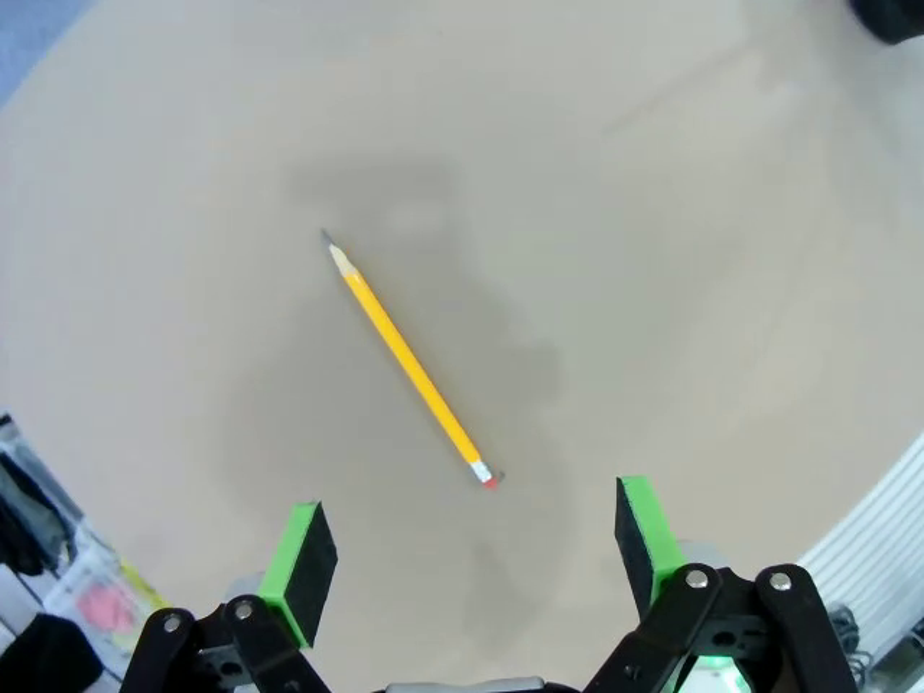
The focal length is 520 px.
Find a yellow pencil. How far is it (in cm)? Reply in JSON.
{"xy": [351, 275], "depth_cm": 25.3}
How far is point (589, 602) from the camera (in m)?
0.315
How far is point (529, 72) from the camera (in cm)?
24.2
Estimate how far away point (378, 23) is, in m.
0.230
